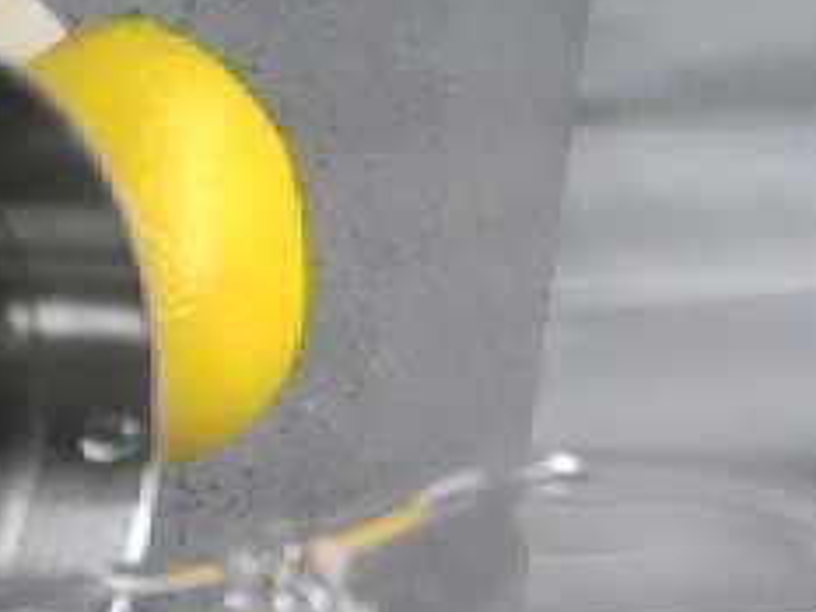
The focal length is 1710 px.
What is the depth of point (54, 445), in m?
0.123
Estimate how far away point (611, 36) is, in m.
0.803
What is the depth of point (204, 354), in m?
0.307
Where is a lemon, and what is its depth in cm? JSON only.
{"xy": [201, 166], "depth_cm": 30.9}
